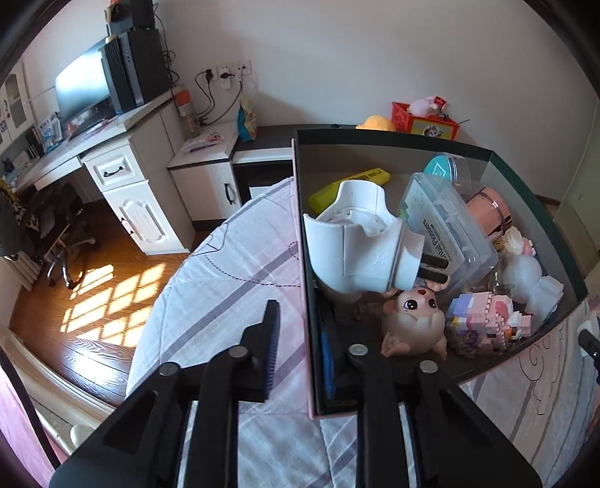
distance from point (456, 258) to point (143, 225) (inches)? 45 inches or so.
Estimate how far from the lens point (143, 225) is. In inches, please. It's 36 inches away.
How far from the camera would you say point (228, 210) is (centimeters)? About 107 centimeters.
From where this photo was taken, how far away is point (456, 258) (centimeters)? The depth is 11 centimeters.
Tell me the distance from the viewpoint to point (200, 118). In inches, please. Around 40 inches.
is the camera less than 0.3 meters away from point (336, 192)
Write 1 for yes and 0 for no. 1
